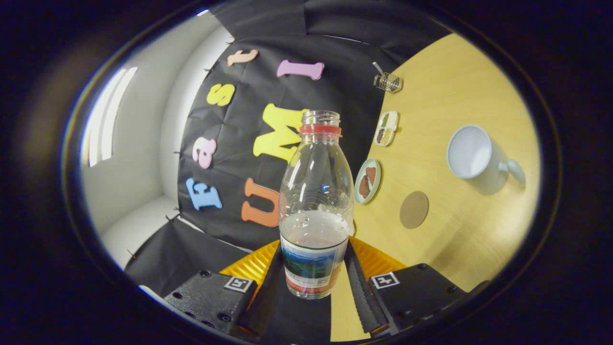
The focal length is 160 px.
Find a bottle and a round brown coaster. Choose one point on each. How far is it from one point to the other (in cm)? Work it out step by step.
Bottle: pixel (316, 193), depth: about 9.5 cm
Round brown coaster: pixel (414, 209), depth: about 31.5 cm
Offset in the image plane: about 25.6 cm
Depth offset = 31.5 - 9.5 = 22.0 cm
Straight-line distance = sqrt(offset in the image plane^2 + depth offset^2) = sqrt(25.6^2 + 22.0^2) = 33.8 cm
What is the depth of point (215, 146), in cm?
93.1
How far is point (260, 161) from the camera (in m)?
0.881
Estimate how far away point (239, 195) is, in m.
0.943
